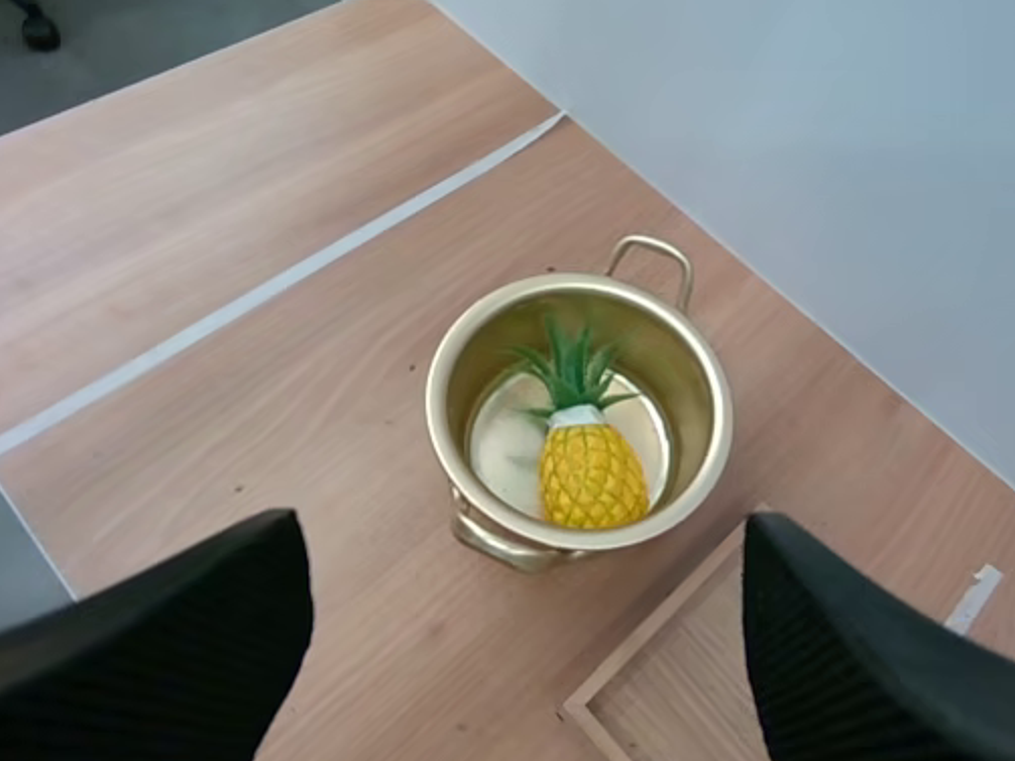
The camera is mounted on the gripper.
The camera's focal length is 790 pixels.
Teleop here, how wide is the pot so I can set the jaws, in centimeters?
16.3

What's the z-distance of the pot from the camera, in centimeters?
46.8

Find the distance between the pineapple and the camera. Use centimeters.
41.5

